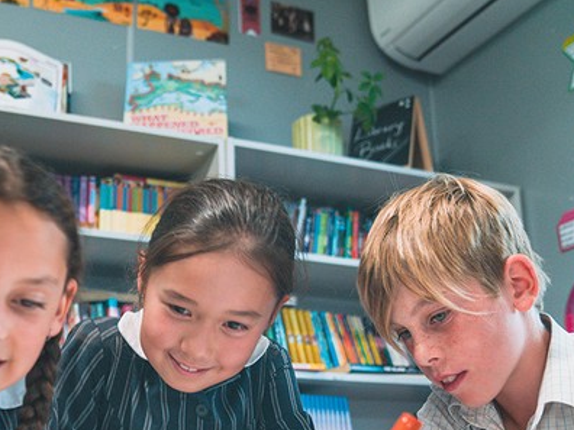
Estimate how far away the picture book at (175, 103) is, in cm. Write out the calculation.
Edges: (125, 98), (227, 98)
True size ≈ 34.7 cm
Size in the image = 227 - 125 = 102 px
Focal length ≈ 770 px
Depth = focal length × true size / size in the image = 770 × 34.7 / 102 = 262.0 cm
